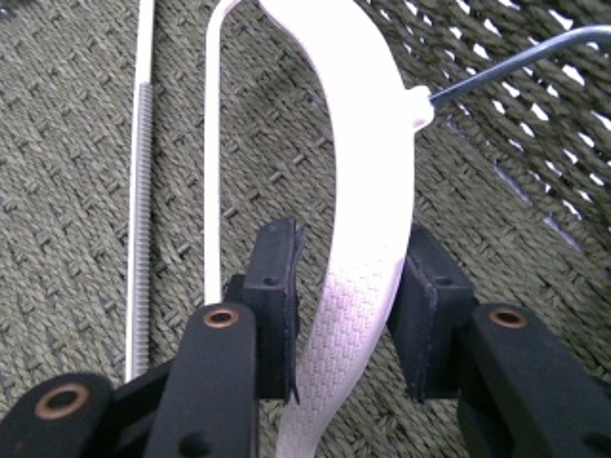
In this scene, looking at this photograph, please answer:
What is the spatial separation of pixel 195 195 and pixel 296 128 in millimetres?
54

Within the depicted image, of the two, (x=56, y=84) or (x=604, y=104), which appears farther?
(x=56, y=84)

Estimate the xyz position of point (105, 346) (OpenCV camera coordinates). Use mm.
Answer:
(-83, 49, 169)

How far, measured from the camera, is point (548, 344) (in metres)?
0.064

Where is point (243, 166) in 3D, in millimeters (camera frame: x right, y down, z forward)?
(-27, -27, 182)

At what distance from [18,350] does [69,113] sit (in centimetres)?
11.3

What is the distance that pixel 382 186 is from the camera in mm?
81

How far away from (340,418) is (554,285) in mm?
93

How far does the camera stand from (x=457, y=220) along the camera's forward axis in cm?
16.5

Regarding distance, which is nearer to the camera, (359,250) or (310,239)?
(359,250)

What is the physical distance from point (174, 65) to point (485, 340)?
19.2cm

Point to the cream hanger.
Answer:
[359, 220]

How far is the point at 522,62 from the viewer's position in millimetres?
111

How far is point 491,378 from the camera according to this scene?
0.203 feet

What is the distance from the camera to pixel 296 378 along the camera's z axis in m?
0.091

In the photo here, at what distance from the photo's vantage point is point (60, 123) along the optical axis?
20.1cm

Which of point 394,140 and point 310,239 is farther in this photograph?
point 310,239

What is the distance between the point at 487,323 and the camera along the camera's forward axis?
69 mm
